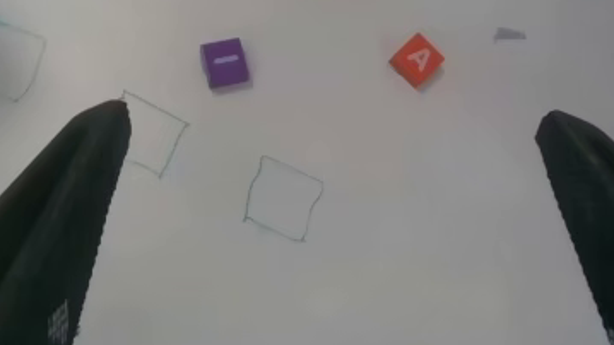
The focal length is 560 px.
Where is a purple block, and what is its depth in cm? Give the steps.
Location: (223, 53)
Endpoints: (220, 42), (229, 84)
Size in the image = √((229 - 220)² + (84 - 42)²) = 43 px
Physical size ≈ 3.1 cm
Depth = focal length · physical size / size in the image = 560 · 3.1 / 43 = 40.4 cm
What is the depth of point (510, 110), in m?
0.449
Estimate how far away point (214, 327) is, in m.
0.381
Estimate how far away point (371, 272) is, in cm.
40.5
